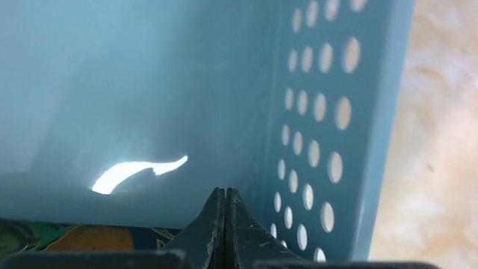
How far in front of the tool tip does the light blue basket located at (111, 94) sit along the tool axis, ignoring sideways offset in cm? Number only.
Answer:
3.7
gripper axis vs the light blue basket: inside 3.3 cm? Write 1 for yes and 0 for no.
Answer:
0
